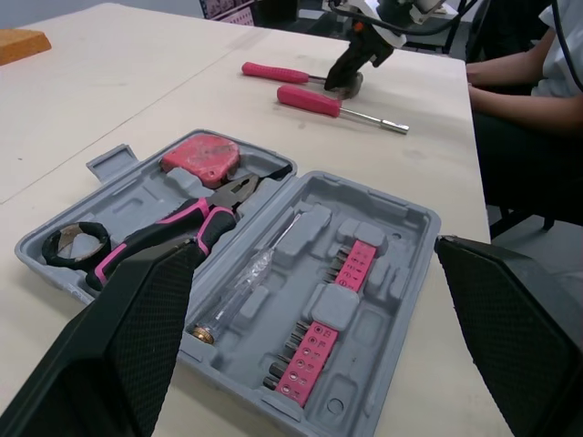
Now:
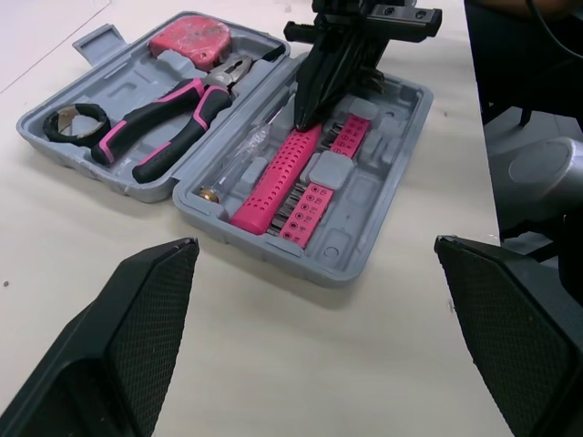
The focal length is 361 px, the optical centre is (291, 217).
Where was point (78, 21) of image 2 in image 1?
[98, 134]
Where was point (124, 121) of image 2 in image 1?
[124, 244]
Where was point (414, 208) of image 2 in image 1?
[426, 347]
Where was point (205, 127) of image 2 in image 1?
[206, 252]
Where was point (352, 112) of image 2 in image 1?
[357, 237]
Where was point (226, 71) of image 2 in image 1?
[232, 190]
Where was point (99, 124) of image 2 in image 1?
[100, 245]
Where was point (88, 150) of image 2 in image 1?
[84, 275]
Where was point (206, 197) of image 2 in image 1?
[200, 336]
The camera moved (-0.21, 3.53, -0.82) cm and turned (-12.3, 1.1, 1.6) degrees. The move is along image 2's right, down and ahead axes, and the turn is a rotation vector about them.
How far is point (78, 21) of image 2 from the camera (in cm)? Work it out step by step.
In image 1: (98, 134)
Lens distortion: small
Without the rotation = (98, 134) rotated by (12.3, -1.1, -1.6) degrees = (70, 52)
Shift in y = 52 − 21 = 31 px
Pixels from centre = 52 − 217 = -165 px
Depth = (focal length × move down − pixels from centre × move ahead) / shift = (361 × 3.53 − (-165) × (-0.82)) / 31 = (1274.33 − 135.3) / 31 = 1139.03 / 31 = 36.7 cm
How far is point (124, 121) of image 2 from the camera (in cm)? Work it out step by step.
In image 1: (124, 244)
Lens distortion: small
Without the rotation = (124, 244) rotated by (12.3, -1.1, -1.6) degrees = (114, 171)
Shift in y = 171 − 121 = 50 px
Pixels from centre = 171 − 217 = -46 px
Depth = (focal length × move down − pixels from centre × move ahead) / shift = (361 × 3.53 − (-46) × (-0.82)) / 50 = (1274.33 − 37.72) / 50 = 1236.61 / 50 = 24.7 cm
